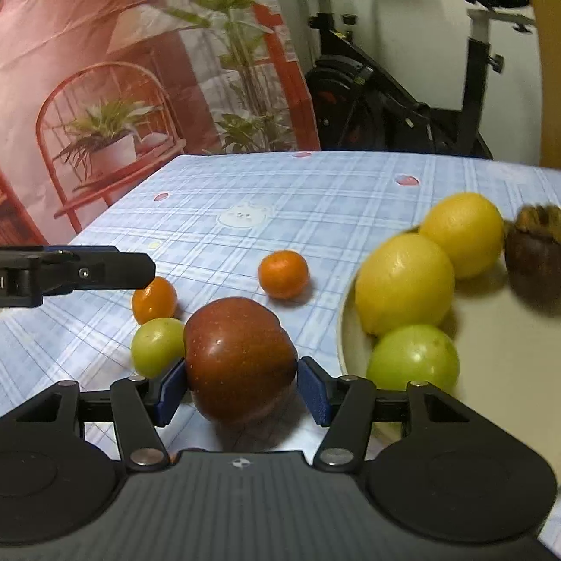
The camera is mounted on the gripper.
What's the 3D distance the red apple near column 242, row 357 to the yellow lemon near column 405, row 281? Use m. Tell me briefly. Somewhere around 0.091 m.
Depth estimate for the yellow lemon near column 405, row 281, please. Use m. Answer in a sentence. That's 0.148 m.
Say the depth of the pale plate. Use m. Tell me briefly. Around 0.127 m.
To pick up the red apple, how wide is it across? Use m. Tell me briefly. Somewhere near 0.047 m.
